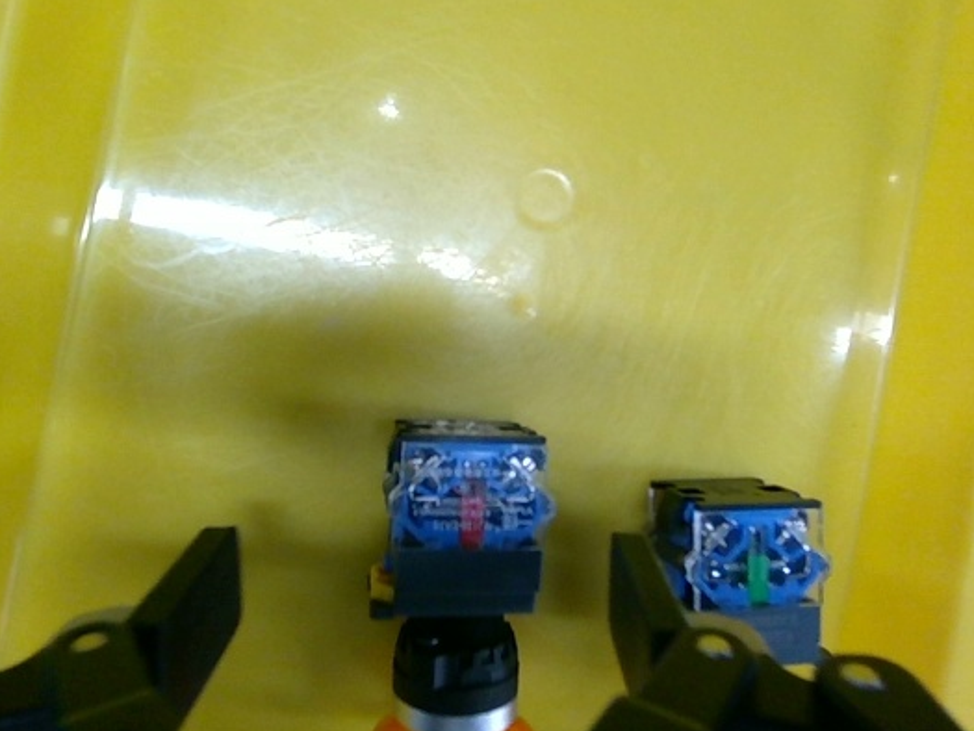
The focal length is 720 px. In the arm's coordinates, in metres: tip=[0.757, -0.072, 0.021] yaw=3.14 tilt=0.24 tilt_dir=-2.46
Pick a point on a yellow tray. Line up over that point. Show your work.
Yellow tray: pixel (648, 154)
Where the gripper would land: (430, 557)
Gap right in the image ~ 0.062 m
Gap up in the image ~ 0.097 m
Image right, in the arm's axes = (cos(yaw), sin(yaw)) = (cos(3.14), sin(3.14)) = (-1.000, 0.002)
Image up, in the arm's axes = (-sin(yaw), cos(yaw)) = (-0.002, -1.000)
Move = gap right * image right + gap up * image up = 0.062 * (-1.000, 0.002) + 0.097 * (-0.002, -1.000) = (-0.062, -0.097) m
Goal = tip + move = (0.757, -0.072) + (-0.062, -0.097) = (0.695, -0.169) m
Distance to move = sqrt((-0.062)**2 + (-0.097)**2) = 0.115 m
Lined up already (within 0.02 m)? 0.115 >= 0.02, so no
